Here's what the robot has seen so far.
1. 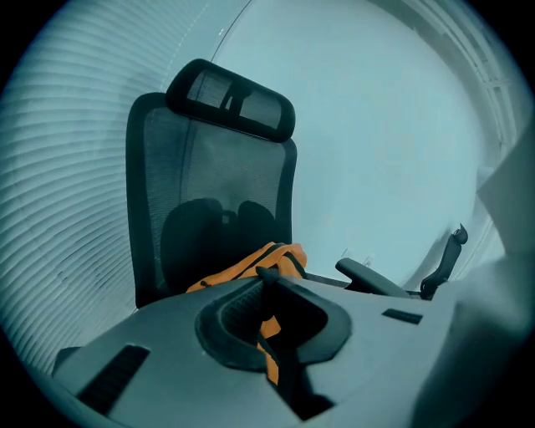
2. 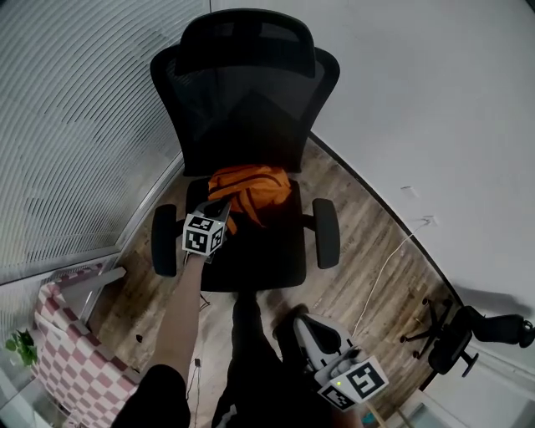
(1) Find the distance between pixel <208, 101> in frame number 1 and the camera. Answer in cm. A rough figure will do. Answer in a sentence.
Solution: The camera depth at pixel <208, 101> in frame number 1 is 23 centimeters.
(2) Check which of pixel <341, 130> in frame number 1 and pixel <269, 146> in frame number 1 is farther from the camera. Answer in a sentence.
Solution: Out of pixel <341, 130> in frame number 1 and pixel <269, 146> in frame number 1, the one further from the camera is pixel <341, 130> in frame number 1.
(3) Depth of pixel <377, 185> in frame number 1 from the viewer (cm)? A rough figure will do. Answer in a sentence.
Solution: The estimated depth of pixel <377, 185> in frame number 1 from the camera is 64 centimeters.
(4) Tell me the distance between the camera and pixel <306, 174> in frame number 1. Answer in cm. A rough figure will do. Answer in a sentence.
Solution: In camera coordinates, pixel <306, 174> in frame number 1 has a depth of 67 centimeters.
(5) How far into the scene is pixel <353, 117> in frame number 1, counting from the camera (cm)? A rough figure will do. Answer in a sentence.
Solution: The picture puts pixel <353, 117> in frame number 1 at a depth of 51 centimeters.
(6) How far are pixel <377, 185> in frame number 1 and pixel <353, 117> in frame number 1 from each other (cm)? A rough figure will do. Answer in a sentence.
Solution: In the real scene, pixel <377, 185> in frame number 1 and pixel <353, 117> in frame number 1 are separated by 43 centimeters, point to point.
